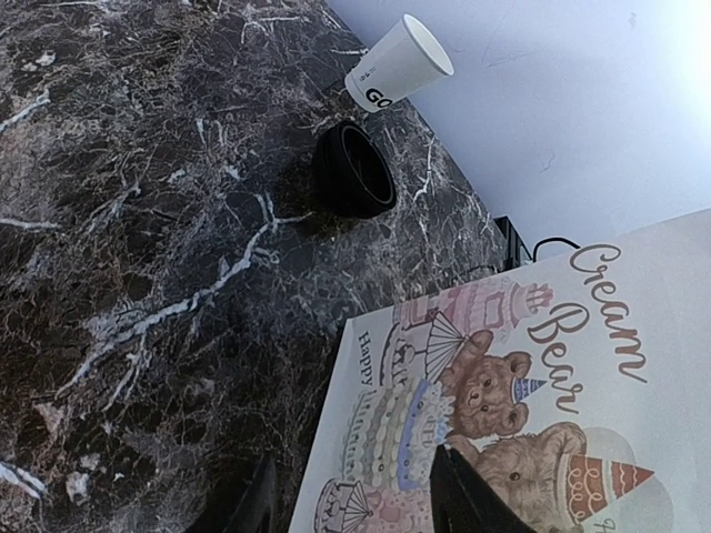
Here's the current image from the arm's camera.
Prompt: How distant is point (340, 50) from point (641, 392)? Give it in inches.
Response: approx. 19.7 inches

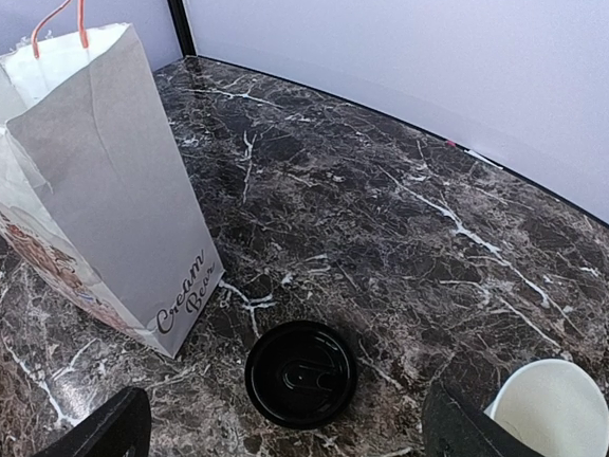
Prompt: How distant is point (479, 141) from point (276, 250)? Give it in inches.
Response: approx. 13.8 inches

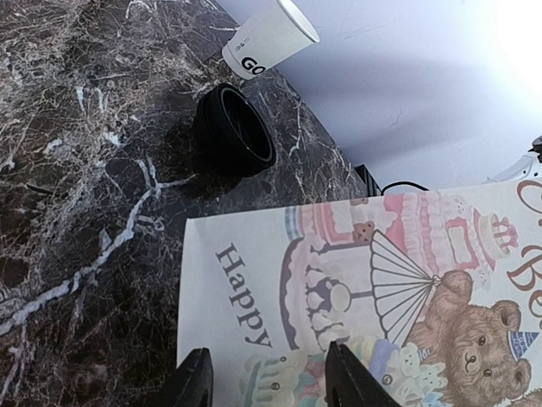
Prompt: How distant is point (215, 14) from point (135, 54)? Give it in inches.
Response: approx. 9.5 inches

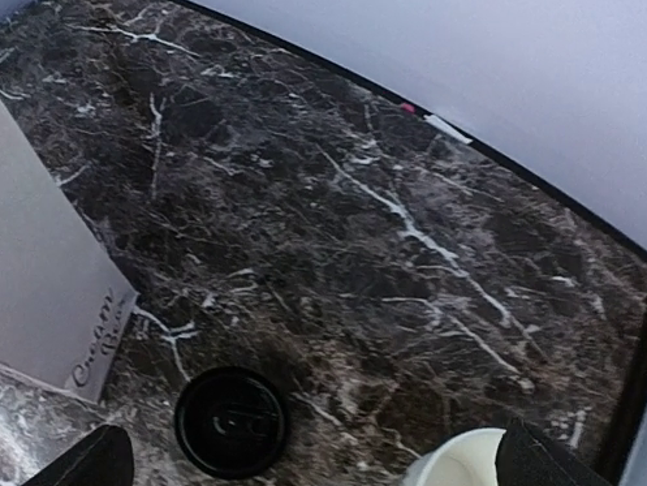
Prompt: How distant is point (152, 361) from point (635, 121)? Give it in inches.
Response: approx. 20.6 inches

